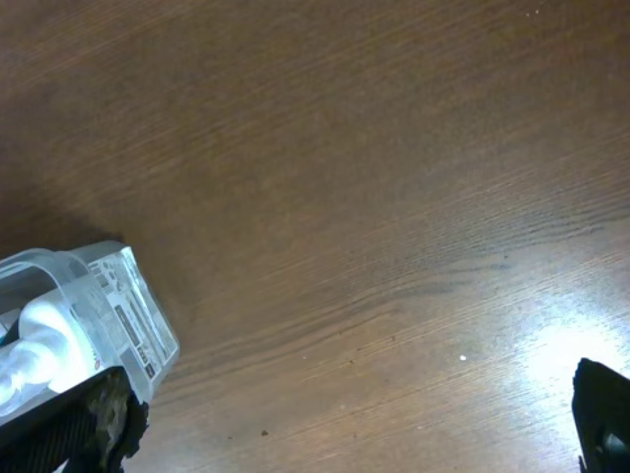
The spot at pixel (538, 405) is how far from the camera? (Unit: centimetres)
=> 35.3
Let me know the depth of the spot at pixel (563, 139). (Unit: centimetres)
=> 31.2
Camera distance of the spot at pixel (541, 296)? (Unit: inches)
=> 13.2
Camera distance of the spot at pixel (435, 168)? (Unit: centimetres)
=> 32.2
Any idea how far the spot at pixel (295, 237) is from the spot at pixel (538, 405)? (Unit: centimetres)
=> 25.2
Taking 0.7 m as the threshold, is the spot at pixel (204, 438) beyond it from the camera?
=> no
